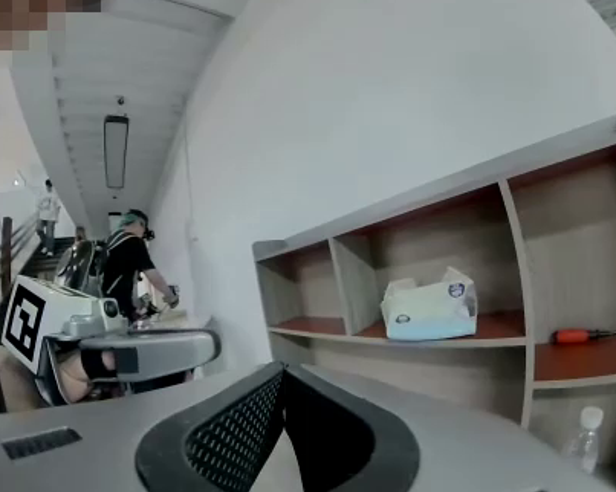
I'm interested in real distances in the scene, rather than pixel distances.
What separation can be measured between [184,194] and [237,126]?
36.63 inches

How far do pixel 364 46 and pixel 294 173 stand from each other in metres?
0.42

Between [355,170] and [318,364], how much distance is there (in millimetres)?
585

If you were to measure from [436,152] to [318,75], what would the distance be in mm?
443

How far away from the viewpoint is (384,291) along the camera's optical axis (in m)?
0.53

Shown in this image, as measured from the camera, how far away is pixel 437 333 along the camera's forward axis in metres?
0.31

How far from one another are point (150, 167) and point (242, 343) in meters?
2.37

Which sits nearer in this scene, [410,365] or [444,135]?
[444,135]

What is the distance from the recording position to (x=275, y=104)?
768 mm

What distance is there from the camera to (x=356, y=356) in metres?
0.58

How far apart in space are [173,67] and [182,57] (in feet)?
0.38

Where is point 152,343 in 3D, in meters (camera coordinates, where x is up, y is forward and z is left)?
(-0.069, 0.134, 0.108)

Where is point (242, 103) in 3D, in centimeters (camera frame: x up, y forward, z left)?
(66.3, 94.0, 29.3)

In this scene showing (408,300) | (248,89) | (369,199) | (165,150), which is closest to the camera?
(408,300)

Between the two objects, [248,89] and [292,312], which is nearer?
[292,312]

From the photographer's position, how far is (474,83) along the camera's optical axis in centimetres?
34.3

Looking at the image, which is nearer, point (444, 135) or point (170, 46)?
point (444, 135)

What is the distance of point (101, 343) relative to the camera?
11.9cm

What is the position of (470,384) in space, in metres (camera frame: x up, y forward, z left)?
(-0.277, 0.382, -0.334)

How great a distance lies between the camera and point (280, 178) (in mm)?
771

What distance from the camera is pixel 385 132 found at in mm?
493

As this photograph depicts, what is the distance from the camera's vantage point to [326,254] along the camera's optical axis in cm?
64.3

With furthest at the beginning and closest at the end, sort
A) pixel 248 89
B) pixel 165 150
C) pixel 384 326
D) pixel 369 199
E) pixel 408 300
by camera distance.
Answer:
pixel 165 150, pixel 248 89, pixel 369 199, pixel 384 326, pixel 408 300
